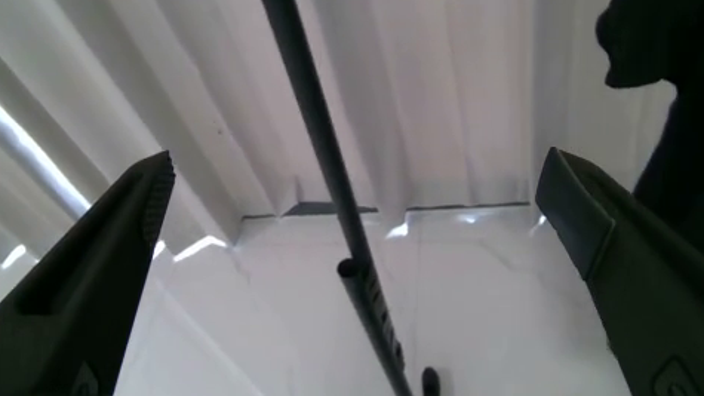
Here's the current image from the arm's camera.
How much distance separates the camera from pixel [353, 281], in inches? 19.5 inches or so.
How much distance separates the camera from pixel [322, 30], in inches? 39.6 inches or so.
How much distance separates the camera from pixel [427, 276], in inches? 52.3 inches or so.
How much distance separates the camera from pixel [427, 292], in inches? 51.2 inches or so.
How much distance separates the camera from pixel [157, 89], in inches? 47.3 inches or so.
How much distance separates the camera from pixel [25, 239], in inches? 64.4 inches or so.
